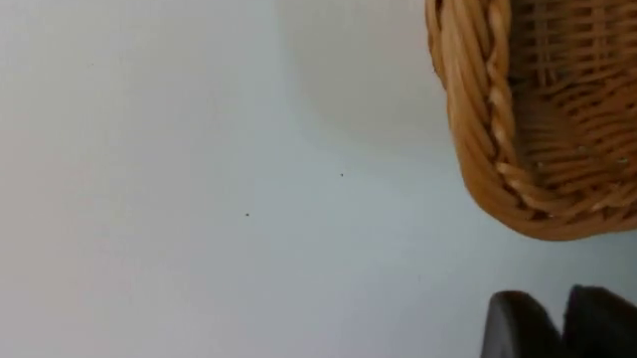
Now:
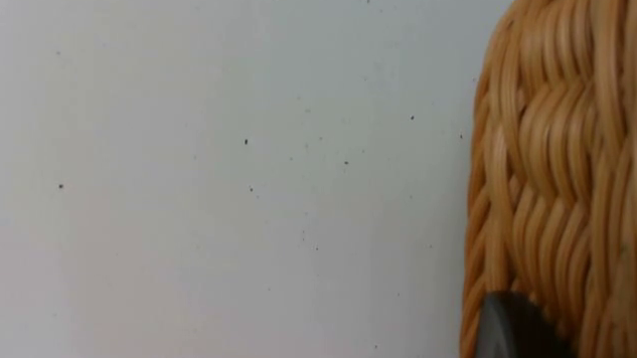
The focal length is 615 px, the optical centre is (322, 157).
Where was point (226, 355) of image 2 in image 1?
[336, 19]
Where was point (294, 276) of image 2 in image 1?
out of view
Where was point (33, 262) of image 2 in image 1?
out of view
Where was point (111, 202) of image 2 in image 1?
out of view
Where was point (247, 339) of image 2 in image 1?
[353, 4]
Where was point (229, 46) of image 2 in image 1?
out of view
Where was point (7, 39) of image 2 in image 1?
out of view
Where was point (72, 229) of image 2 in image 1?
out of view
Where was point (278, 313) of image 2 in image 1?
out of view
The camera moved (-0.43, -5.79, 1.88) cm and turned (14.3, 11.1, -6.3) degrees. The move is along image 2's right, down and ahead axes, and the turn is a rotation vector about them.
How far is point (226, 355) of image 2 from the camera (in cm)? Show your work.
In image 1: (336, 19)
Lens distortion: small
Without the rotation = (336, 19) rotated by (-14.3, -11.1, 6.3) degrees = (223, 170)
Shift in y = 170 − 355 = -185 px
Pixels from centre = 170 − 157 = 13 px
Depth = (focal length × move down − pixels from centre × move ahead) ÷ shift = (615 × (-5.79) − 13 × 1.88) ÷ (-185) = (-3560.85 − 24.44) ÷ (-185) = -3585.29 ÷ (-185) = 19.4 cm
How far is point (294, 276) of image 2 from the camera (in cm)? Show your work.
In image 1: out of view, so can't triangulate
Depth ≈ 20.6 cm
